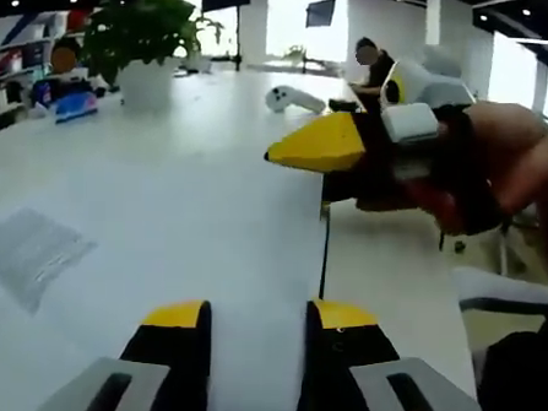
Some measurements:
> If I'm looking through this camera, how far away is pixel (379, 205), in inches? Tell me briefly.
The range from the camera to pixel (379, 205) is 7.4 inches.
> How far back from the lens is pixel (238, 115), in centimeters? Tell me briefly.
Pixel (238, 115) lies at roughly 49.4 centimeters from the camera.
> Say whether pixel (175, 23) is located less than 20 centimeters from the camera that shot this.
No
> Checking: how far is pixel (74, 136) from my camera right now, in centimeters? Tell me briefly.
The z-distance from the camera to pixel (74, 136) is 38.4 centimeters.
